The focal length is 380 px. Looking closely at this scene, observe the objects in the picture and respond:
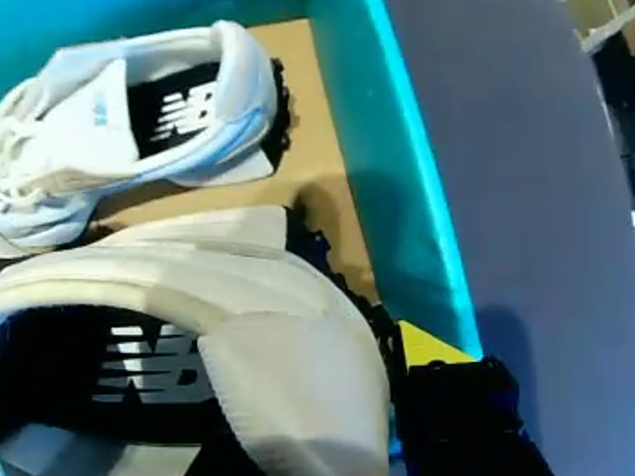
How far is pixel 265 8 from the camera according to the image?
257 millimetres

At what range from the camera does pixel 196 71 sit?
0.760 feet

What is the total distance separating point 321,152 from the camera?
0.957 ft

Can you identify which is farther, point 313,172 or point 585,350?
point 585,350

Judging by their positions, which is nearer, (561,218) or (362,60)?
(362,60)

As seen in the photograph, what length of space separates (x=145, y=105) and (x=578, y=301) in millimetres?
425

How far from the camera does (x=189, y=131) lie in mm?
241

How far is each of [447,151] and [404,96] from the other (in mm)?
168

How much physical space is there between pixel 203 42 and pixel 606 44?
4.612 ft

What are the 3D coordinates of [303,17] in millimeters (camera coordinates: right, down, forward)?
(-17, -187, 287)

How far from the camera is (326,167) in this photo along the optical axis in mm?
292

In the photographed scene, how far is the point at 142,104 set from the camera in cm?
23.6

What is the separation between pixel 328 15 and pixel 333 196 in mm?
135

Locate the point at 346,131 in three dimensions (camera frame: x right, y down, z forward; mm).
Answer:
(20, -75, 261)

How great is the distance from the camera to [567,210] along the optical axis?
1.049 feet

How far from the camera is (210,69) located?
23.1 cm

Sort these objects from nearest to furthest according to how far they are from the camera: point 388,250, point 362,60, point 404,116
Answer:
point 404,116 → point 362,60 → point 388,250
